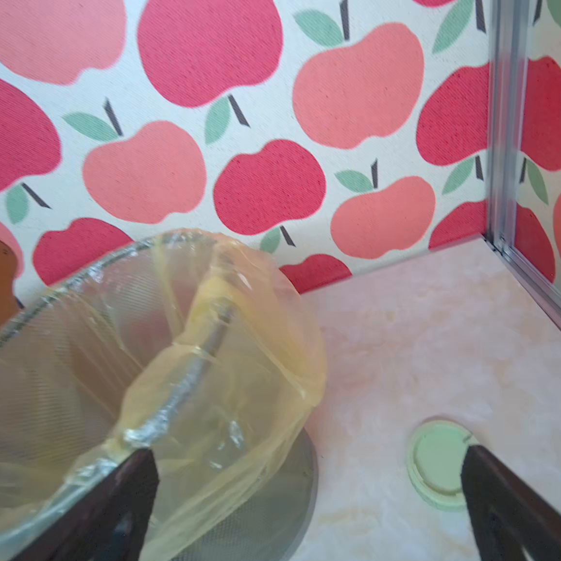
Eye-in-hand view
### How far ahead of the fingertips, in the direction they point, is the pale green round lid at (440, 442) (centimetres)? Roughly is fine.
approximately 19cm

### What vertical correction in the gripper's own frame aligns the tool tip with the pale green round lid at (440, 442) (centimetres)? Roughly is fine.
down: 22cm

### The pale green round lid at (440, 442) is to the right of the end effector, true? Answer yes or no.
yes

